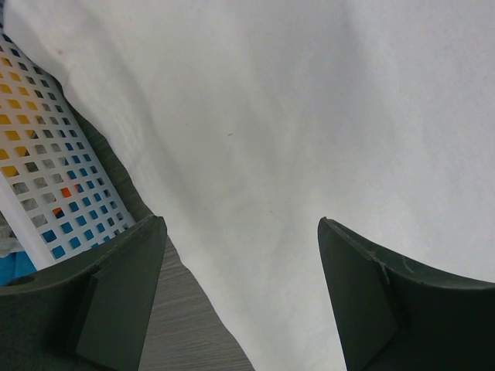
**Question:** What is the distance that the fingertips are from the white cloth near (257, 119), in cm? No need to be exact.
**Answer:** Something like 9 cm.

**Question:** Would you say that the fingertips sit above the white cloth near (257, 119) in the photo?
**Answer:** No.

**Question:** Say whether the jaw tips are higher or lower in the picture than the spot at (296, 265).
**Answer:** In the picture, the jaw tips appear higher than the spot at (296, 265).

